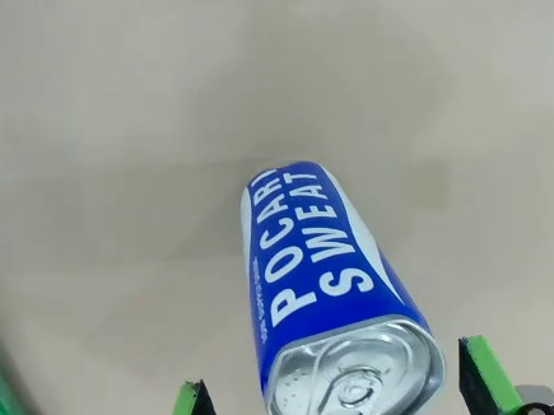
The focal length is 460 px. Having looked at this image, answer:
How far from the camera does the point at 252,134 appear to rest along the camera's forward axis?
20.9 centimetres

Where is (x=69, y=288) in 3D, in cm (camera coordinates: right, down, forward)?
(-10.9, 4.1, 22.3)

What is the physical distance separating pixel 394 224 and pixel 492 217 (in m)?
0.065

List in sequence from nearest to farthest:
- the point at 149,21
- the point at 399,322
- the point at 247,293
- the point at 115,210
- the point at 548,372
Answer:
the point at 399,322, the point at 149,21, the point at 115,210, the point at 247,293, the point at 548,372

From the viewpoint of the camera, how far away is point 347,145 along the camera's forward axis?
22.0 cm

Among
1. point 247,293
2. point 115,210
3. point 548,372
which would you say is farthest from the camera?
point 548,372

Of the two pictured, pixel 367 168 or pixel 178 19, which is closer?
pixel 178 19

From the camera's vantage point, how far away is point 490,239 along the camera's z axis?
259 millimetres

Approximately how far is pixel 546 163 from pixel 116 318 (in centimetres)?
26.4

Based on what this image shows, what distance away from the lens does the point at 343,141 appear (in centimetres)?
21.9

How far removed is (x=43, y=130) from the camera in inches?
7.47

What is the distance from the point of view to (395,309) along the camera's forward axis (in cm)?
11.0

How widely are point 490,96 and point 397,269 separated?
0.360ft

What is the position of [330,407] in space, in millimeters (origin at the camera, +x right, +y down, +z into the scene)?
(14, 53, 115)

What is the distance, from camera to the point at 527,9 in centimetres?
20.5

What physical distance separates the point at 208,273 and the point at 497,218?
17.0cm

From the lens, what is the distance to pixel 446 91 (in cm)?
21.7

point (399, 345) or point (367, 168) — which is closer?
point (399, 345)

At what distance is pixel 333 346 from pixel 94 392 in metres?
0.209

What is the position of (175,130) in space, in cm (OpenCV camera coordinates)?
(-4.6, -3.5, 20.2)

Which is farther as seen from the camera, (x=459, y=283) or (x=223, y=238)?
(x=459, y=283)

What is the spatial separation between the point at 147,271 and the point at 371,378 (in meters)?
0.146

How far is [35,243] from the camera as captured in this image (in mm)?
210
